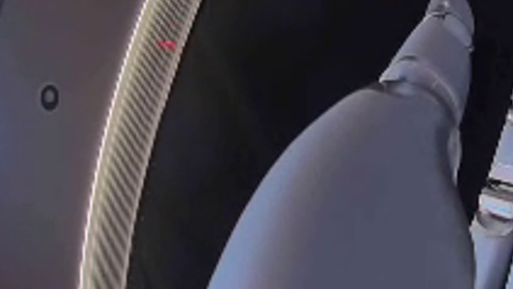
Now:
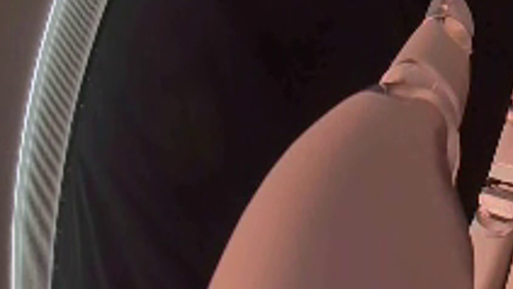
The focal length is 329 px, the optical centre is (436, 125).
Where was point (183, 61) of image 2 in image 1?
[237, 177]
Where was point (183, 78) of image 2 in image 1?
[238, 194]
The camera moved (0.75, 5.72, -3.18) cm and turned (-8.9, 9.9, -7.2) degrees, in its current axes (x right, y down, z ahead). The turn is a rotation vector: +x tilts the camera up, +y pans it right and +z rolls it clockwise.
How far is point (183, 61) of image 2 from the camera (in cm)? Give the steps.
Same point in image 1: (237, 177)
Lens distortion: too large to triangulate
Depth by eye: about 71.5 cm
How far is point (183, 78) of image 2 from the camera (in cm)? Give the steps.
Same point in image 1: (238, 194)
Lens distortion: too large to triangulate
Depth by eye: about 70.9 cm
